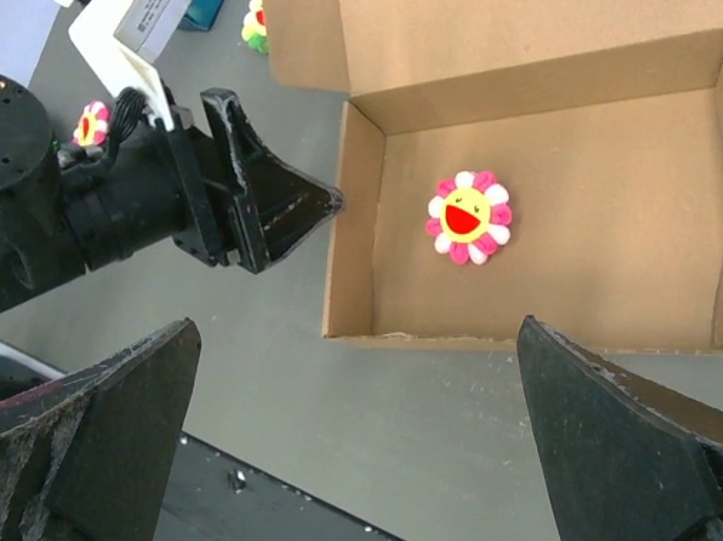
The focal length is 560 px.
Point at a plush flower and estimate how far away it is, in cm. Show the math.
Location: (467, 209)
Edge pixels: (466, 262), (472, 172)
Span in the image = √((472 − 466)² + (262 − 172)²) = 90 px
Actual span ≈ 6.5 cm
Distance from the camera = focal length × actual span ÷ span in the image = 560 × 6.5 ÷ 90 = 40.4 cm
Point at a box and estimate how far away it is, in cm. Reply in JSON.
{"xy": [560, 50], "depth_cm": 35.6}
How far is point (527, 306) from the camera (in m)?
0.388
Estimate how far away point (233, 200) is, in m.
0.294
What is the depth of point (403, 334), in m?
0.400
